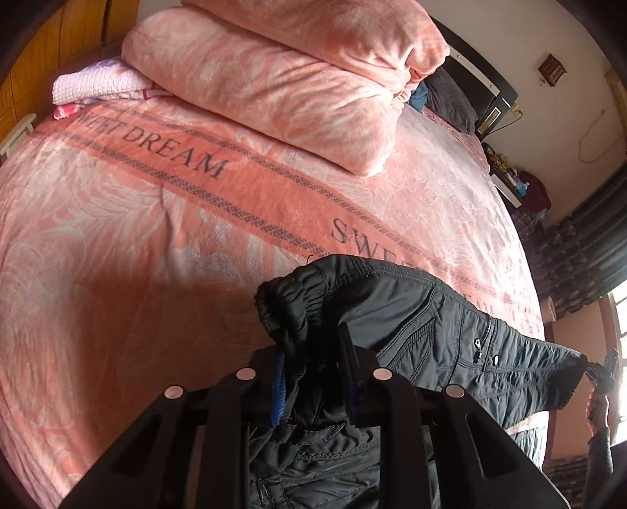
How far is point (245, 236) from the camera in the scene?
0.269 meters

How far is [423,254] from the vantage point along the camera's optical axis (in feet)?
1.284

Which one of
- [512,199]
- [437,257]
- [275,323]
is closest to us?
[275,323]

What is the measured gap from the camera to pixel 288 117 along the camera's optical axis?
324 mm

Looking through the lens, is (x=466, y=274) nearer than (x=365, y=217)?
No

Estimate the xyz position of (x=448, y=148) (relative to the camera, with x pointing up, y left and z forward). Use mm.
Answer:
(491, -568, 801)

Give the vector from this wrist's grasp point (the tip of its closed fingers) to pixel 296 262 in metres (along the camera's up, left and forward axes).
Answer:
(0.038, 0.018, 0.150)

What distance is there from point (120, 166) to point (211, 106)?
0.610ft

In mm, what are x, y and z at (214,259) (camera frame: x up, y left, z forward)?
(7, 105, 245)

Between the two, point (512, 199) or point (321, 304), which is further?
point (512, 199)

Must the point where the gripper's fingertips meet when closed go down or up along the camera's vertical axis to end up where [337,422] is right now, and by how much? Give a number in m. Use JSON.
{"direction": "down", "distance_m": 0.042}

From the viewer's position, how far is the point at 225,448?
0.043 m

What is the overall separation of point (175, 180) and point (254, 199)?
0.373 feet

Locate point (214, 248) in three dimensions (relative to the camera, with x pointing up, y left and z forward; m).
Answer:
(0.020, 0.108, 0.250)

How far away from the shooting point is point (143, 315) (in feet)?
0.619

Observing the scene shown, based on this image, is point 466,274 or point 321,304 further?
point 466,274

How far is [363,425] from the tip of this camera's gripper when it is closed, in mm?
72

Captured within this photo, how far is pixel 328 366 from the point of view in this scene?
4.08 inches

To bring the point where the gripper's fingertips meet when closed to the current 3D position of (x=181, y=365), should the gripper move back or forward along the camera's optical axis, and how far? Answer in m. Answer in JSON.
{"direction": "forward", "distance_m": 0.055}

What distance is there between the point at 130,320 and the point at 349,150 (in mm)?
382

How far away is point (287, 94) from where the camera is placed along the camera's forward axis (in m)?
0.299

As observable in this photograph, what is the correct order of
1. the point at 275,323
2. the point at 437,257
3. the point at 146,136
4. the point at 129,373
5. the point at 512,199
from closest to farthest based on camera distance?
1. the point at 275,323
2. the point at 129,373
3. the point at 146,136
4. the point at 437,257
5. the point at 512,199

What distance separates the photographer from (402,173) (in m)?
0.497

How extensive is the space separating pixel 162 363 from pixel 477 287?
54.7 cm

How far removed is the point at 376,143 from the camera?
0.353 metres

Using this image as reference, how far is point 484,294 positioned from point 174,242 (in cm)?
56.5

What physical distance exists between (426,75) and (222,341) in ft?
2.473
